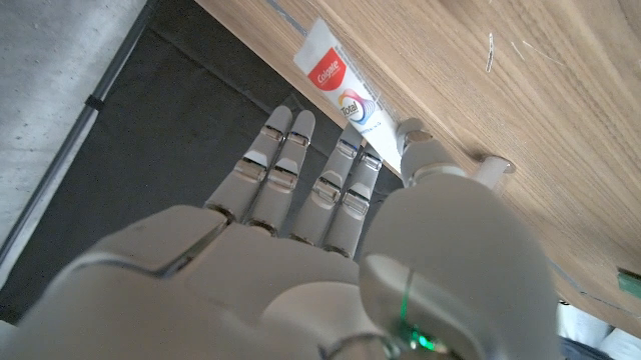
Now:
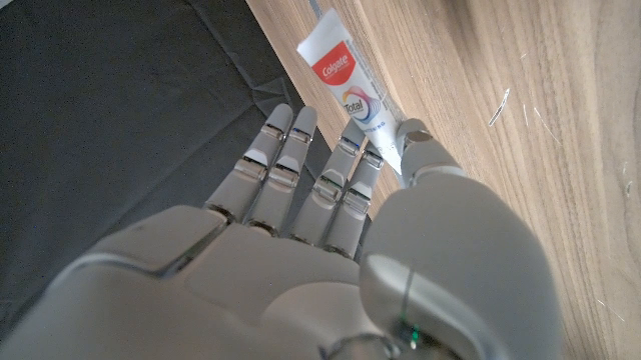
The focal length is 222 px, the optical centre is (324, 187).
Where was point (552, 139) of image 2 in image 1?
[554, 63]
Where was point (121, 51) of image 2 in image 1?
[167, 128]
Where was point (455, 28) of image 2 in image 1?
[419, 0]
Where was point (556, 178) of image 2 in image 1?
[575, 98]
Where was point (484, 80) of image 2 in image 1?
[465, 33]
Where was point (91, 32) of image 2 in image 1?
[145, 123]
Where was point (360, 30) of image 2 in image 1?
[340, 31]
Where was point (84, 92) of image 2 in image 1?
[154, 169]
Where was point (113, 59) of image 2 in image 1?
[164, 136]
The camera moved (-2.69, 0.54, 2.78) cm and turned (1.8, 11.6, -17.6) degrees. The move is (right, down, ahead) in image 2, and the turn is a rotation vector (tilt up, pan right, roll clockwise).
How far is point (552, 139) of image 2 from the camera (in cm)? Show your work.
Match in image 1: (554, 63)
Lens distortion: small, but non-square pixels can throw off triangulation
Depth ≈ 17.7 cm
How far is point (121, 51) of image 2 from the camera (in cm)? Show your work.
Match in image 1: (167, 128)
Lens distortion: small, but non-square pixels can throw off triangulation
Depth ≈ 46.3 cm
